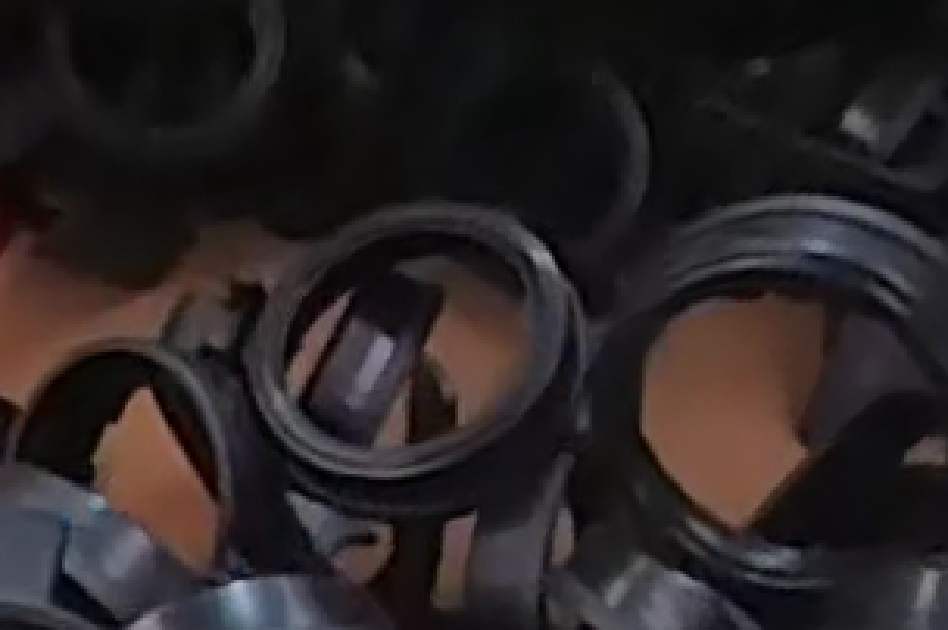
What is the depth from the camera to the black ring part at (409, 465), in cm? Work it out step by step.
Edges: (242, 362), (584, 362)
Physical span across the line of sight ≈ 7.4 cm
Apparent span = 584 − 242 = 342 px
Focal length ≈ 2050 px
Distance = focal length × physical span ÷ apparent span = 2050 × 7.4 ÷ 342 = 44.4 cm
